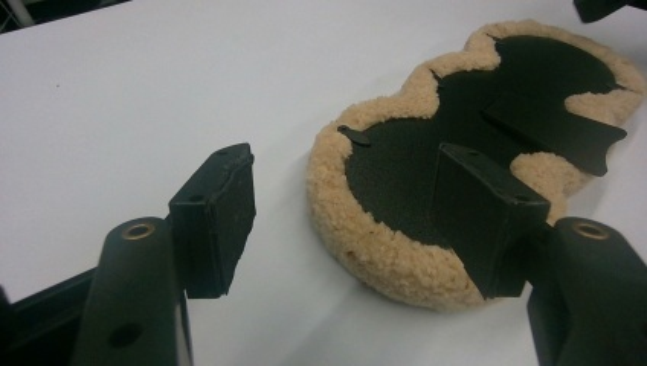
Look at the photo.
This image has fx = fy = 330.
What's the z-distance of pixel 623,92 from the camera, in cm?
23.4
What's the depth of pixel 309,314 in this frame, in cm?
14.9
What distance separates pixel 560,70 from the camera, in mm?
250
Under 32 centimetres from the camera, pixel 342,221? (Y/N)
Y
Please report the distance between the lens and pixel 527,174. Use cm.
17.6
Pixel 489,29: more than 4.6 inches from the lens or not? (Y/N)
Y
